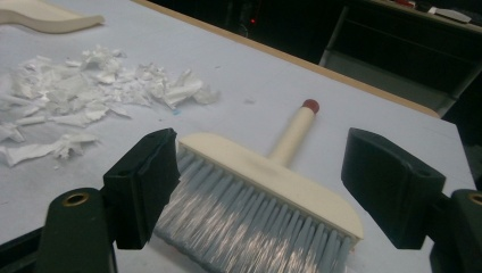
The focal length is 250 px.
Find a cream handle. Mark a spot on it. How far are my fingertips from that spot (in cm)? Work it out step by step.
Where the fingertips would meet: at (260, 150), depth ~ 11.2 cm
Cream handle: at (282, 155), depth ~ 24.6 cm
Forward = object depth - fingertip depth = 24.6 - 11.2 = 13.4 cm
Right of the fingertips ~ 3.3 cm
Down from the fingertips ~ 1.2 cm
Distance = sqrt(forward**2 + right**2 + down**2) = sqrt(13.4**2 + 3.3**2 + 1.2**2) = 13.9 cm
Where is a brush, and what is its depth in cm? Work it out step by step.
Location: (251, 218)
Opposite edges: (156, 235), (322, 186)
Size in pixels = sqrt((322 - 156)**2 + (235 - 186)**2) = 173 px
Actual size ~ 13.1 cm
Depth = focal length * actual size / size in pixels = 250 * 13.1 / 173 = 18.9 cm
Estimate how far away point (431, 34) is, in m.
1.290
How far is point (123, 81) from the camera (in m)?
0.305
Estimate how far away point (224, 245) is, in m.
0.162
